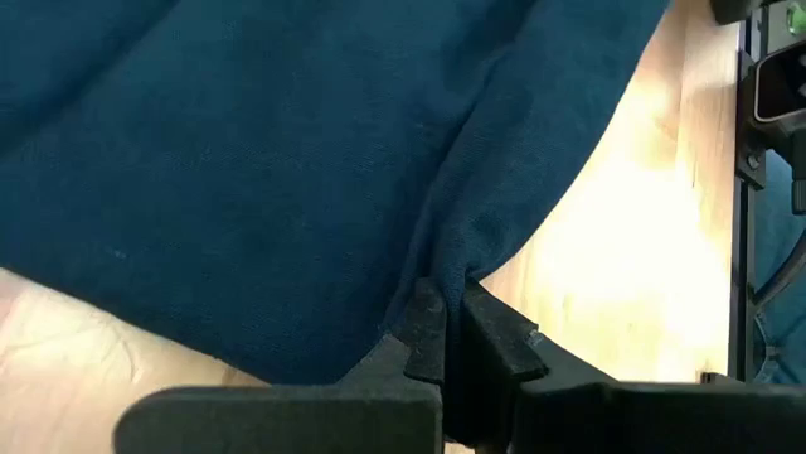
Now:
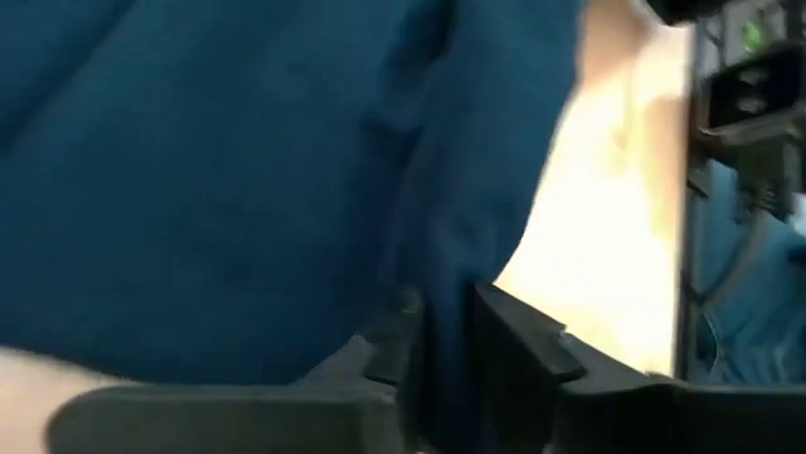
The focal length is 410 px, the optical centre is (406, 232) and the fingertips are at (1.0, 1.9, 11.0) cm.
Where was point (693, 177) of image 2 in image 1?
[745, 167]
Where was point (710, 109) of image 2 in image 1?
[758, 95]
